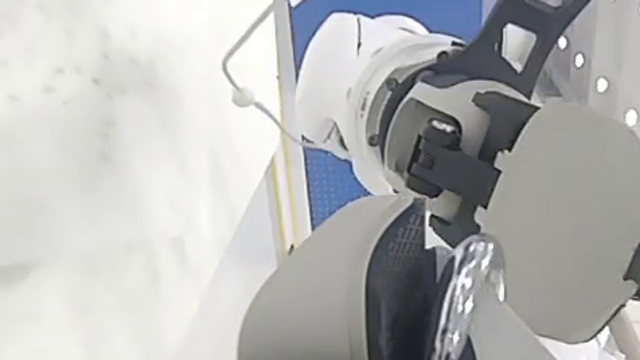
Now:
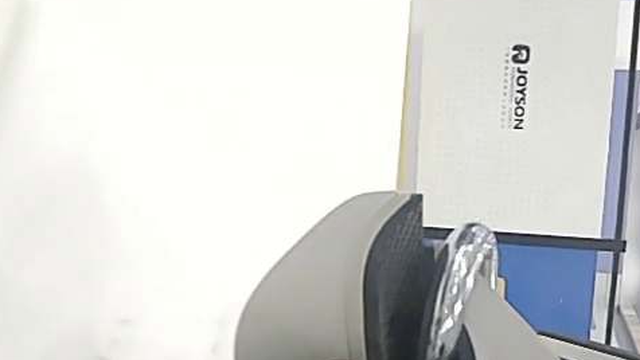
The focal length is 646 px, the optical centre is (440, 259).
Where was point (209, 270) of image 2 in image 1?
out of view
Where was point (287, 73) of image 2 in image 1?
out of view
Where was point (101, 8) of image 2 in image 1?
out of view
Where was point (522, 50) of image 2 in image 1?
out of view
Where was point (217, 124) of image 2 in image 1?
out of view
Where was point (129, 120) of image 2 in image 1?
out of view
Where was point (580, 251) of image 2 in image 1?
out of view
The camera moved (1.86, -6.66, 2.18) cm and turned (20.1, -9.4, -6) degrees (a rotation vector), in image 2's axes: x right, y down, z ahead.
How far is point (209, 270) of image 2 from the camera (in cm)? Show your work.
In image 1: out of view, so can't triangulate
Depth by eye ≈ 30.6 cm
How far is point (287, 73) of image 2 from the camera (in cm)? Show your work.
In image 1: out of view, so can't triangulate
Depth by eye ≈ 36.4 cm
